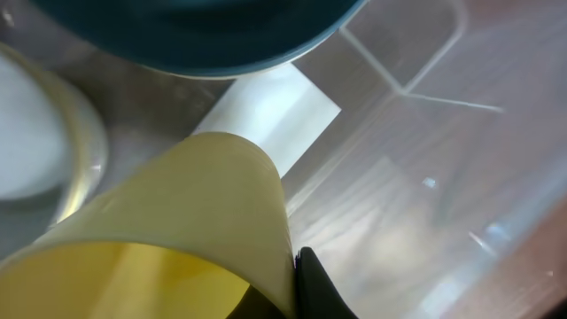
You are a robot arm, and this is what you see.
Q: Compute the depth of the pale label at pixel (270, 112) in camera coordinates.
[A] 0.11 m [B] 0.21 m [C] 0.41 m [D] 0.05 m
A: [B] 0.21 m
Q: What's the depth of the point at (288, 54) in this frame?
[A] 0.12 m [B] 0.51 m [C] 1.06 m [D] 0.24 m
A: [A] 0.12 m
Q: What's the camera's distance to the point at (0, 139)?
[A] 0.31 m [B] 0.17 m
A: [B] 0.17 m
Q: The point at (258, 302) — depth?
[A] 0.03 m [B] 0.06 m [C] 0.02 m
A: [B] 0.06 m
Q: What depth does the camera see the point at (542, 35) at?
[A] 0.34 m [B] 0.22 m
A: [B] 0.22 m
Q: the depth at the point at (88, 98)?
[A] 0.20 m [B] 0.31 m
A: [A] 0.20 m
